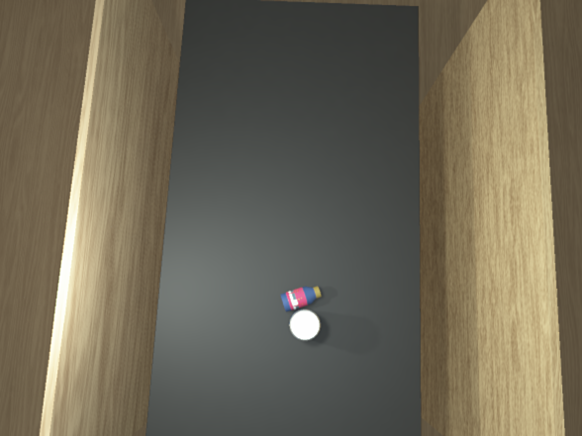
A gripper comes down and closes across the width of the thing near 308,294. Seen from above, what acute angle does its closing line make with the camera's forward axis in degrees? roughly 18°
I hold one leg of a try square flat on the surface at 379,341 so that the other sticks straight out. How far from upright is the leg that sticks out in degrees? roughly 0°
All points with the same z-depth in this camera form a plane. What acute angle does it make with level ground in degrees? roughly 12°
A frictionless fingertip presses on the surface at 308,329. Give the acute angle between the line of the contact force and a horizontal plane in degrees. roughly 90°
